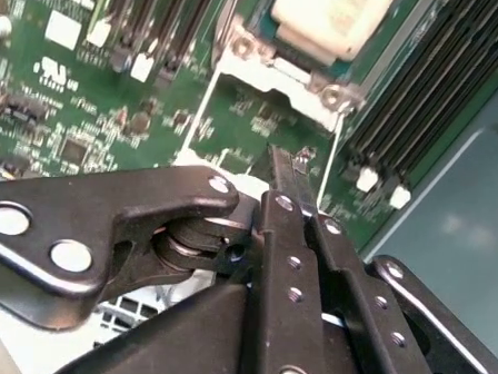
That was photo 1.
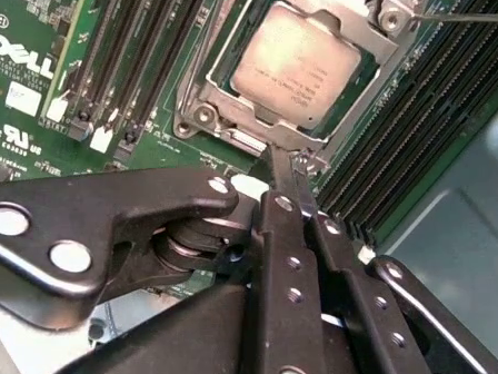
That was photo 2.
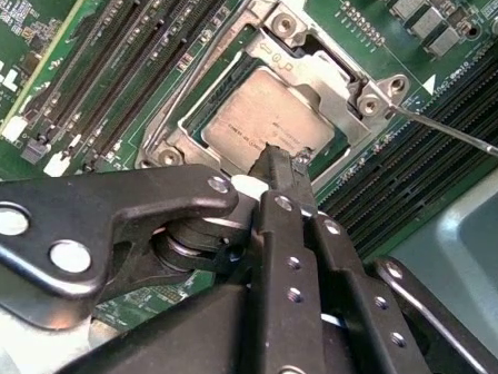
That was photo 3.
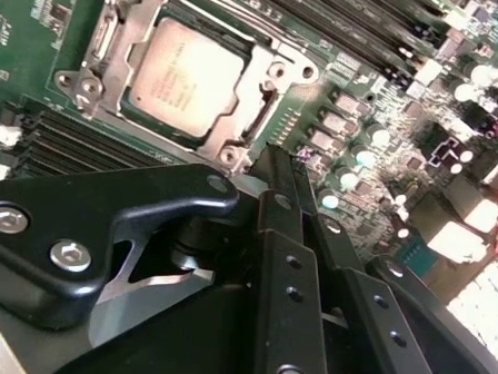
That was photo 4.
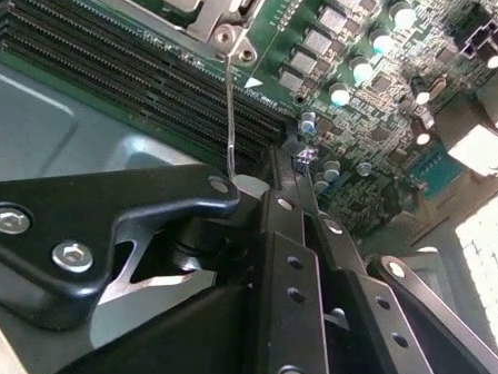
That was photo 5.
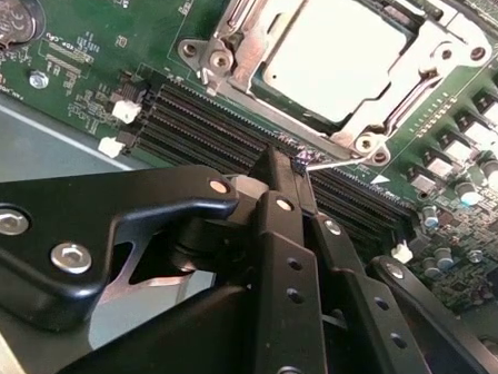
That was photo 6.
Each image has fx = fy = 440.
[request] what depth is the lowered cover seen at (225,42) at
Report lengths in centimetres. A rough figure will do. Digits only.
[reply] 17
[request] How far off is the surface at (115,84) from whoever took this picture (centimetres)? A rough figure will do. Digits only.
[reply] 19
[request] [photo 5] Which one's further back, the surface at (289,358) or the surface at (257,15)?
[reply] surface at (257,15)
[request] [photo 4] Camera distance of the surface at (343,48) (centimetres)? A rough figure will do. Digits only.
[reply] 19
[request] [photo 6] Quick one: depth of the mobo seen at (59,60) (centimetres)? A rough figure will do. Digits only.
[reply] 19
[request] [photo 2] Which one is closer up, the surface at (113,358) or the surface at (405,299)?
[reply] surface at (113,358)
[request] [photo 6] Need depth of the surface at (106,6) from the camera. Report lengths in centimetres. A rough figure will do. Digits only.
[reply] 17
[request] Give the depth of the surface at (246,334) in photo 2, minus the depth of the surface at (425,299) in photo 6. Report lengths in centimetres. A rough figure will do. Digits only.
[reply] -4
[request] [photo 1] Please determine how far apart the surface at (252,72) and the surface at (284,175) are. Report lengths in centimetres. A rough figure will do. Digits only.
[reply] 7
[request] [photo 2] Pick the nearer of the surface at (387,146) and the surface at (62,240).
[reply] surface at (62,240)
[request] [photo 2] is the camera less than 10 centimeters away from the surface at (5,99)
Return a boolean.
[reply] False
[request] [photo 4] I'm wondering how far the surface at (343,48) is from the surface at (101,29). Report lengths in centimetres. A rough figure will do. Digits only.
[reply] 10
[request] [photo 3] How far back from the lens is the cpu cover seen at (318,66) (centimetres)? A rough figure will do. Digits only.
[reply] 16
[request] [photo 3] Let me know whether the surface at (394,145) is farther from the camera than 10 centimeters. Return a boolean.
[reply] True
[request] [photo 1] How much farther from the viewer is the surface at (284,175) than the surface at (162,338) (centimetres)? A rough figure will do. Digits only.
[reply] 8
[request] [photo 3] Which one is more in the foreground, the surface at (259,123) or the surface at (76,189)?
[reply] surface at (76,189)
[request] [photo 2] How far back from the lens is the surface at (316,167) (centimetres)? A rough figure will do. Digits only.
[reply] 21
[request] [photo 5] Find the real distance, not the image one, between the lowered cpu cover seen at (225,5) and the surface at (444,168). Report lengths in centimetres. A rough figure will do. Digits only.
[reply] 13
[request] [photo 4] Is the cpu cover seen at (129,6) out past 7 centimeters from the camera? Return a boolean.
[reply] True
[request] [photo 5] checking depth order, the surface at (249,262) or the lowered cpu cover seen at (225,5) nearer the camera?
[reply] surface at (249,262)
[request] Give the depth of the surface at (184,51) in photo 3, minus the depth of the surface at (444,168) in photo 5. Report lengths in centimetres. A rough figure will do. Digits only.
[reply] -5
